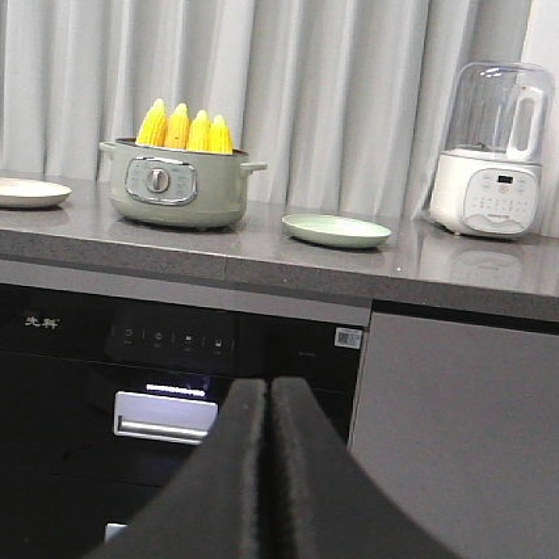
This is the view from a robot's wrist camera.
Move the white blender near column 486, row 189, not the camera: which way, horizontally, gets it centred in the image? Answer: left
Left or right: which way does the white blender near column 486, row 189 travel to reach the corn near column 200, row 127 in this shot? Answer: left
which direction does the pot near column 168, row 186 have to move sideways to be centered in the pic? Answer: right
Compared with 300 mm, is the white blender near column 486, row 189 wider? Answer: no
